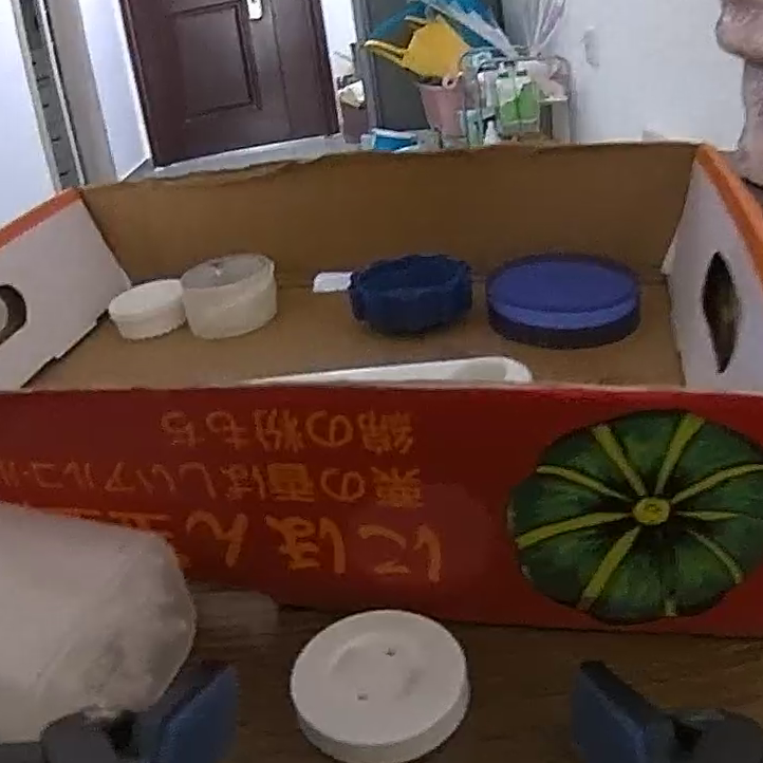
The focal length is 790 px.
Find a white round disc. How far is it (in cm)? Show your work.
Position in the image: (382, 685)
Opposite edges: (291, 701), (468, 677)
Size in the image = sqrt((468 - 291)^2 + (701 - 677)^2) = 179 px
Real size: about 4.1 cm
Distance = focal length * real size / size in the image = 790 * 4.1 / 179 = 18.1 cm
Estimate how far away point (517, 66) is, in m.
1.823
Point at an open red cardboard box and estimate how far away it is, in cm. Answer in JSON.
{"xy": [297, 510], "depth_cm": 18.2}
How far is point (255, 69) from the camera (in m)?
4.165
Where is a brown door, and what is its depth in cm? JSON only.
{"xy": [202, 14], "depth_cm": 393.5}
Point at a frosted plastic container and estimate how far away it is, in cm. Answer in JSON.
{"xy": [12, 643], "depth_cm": 15.5}
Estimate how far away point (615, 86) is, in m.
1.521
